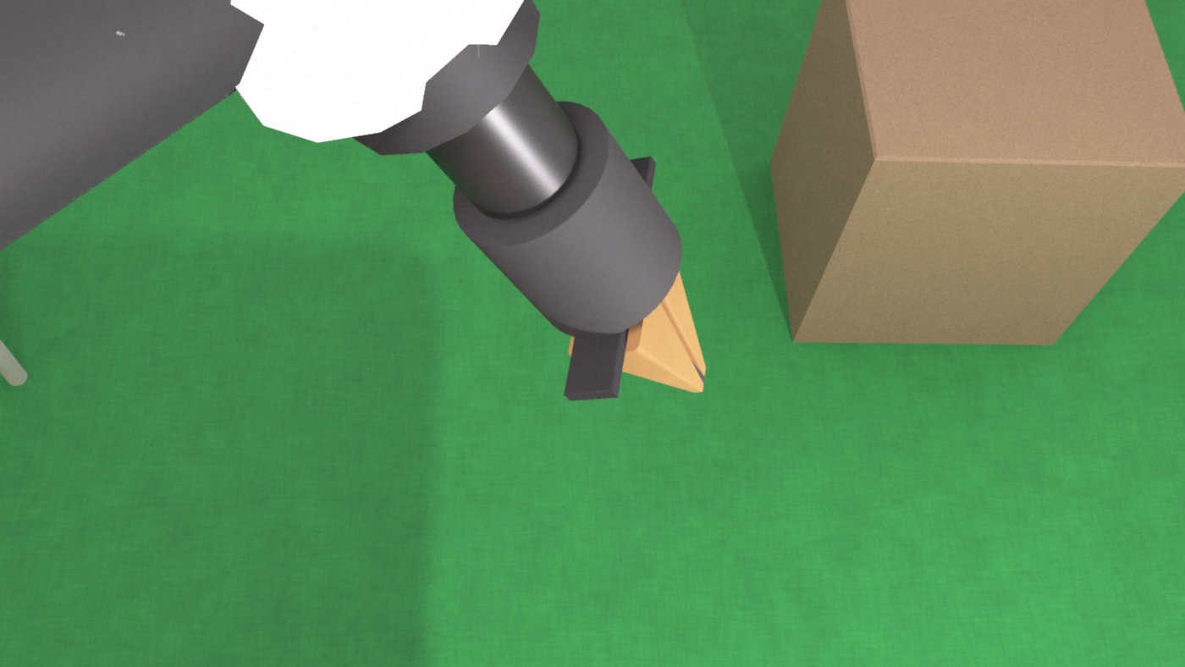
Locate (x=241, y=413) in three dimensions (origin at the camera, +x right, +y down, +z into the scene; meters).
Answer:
(-0.527, 0.120, 1.727)

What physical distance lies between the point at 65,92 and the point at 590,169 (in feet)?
0.612

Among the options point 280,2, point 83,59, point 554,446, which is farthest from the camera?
point 554,446

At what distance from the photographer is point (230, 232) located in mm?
1884

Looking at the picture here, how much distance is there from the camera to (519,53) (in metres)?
0.325

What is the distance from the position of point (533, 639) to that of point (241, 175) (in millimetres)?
926

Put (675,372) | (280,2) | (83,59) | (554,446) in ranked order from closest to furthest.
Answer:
(83,59) → (280,2) → (675,372) → (554,446)

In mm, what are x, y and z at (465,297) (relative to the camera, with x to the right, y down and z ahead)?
(-205, -58, 1852)

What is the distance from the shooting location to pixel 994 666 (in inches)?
63.55

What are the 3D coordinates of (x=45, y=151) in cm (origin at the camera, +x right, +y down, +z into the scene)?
(-10.4, -3.5, 21.9)

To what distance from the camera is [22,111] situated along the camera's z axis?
0.212m

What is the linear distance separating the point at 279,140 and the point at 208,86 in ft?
5.935

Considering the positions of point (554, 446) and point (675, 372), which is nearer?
point (675, 372)

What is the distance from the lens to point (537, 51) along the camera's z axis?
2.122 metres

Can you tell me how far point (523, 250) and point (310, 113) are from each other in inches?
4.10

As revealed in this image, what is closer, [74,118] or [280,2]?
[74,118]

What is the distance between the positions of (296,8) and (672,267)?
19.0 cm

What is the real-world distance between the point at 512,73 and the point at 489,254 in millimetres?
80

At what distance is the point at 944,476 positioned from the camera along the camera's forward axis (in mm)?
1753

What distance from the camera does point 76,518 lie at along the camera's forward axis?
1.631 m

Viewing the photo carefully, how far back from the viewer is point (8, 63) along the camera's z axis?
209mm

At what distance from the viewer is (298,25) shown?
0.866ft
